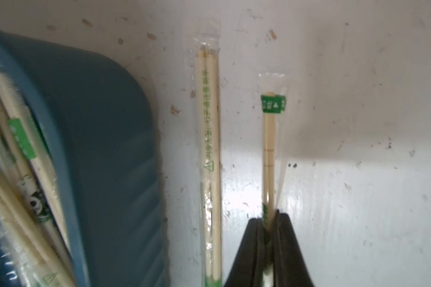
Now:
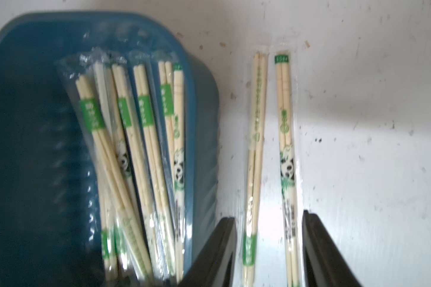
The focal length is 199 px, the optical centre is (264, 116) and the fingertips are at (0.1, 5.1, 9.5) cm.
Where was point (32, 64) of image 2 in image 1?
out of view
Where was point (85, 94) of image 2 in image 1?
out of view
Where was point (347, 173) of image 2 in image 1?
[329, 204]
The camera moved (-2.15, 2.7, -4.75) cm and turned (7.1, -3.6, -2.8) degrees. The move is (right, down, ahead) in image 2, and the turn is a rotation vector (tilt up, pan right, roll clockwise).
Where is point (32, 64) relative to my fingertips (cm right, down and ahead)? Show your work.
Match in image 1: out of view, so can't triangulate
Depth ≈ 15.3 cm
Right of the camera ≈ -17.9 cm
Down from the camera ≈ -3.7 cm
From the fingertips = (right, down, depth) − fingertips = (-17.9, -3.7, 15.3) − (0.1, 5.1, 9.5) = (-18.0, -8.8, 5.8) cm
Between the fingers? no
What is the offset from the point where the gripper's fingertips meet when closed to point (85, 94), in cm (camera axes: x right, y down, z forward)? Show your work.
Match in image 1: out of view, so can't triangulate
Depth ≈ 18.2 cm
Right of the camera = (x − centre x) × depth / focal length = (85 − 264) × 18.2 / 199 = -16.4 cm
Down from the camera = (y − centre y) × depth / focal length = (94 − 116) × 18.2 / 199 = -2.0 cm
From the fingertips = (right, down, depth) − fingertips = (-16.4, -2.0, 18.2) − (0.1, 5.1, 9.5) = (-16.5, -7.1, 8.7) cm
Between the fingers? no
